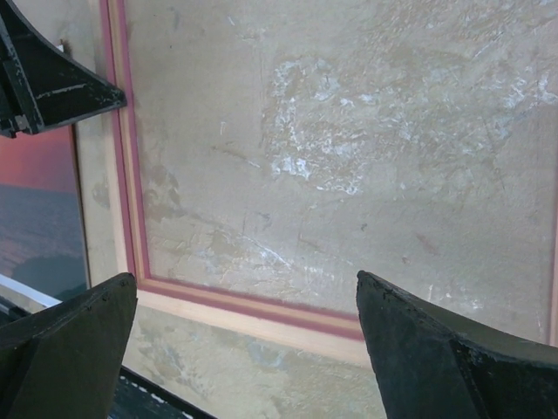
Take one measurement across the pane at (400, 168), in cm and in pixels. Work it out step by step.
Real size: about 28.8 cm
Edge pixels: (142, 166), (557, 170)
Size in the image = sqrt((557 - 142)^2 + (170 - 166)^2) = 415 px
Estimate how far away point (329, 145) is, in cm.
23.5
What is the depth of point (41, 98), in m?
0.268
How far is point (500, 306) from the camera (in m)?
0.195
